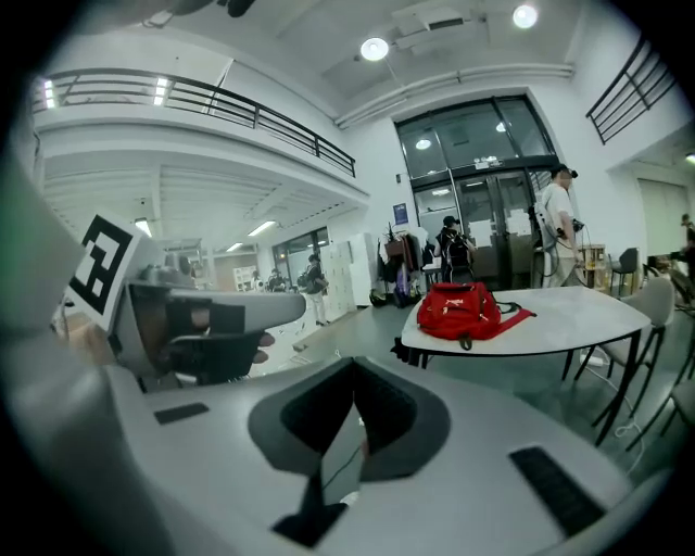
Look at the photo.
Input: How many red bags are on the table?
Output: Just one.
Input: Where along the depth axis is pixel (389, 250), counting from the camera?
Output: around 3.13 meters
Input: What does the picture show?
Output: A fisheye view from a gripper in a large indoor workspace, with a table, chairs, people and a balcony railing.
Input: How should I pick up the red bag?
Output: Grip a strap or a fold of the fabric firmly and lift slowly, in case it's heavy or open.
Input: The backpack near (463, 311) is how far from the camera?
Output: around 0.62 meters
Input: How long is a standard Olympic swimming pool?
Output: 50 metres.
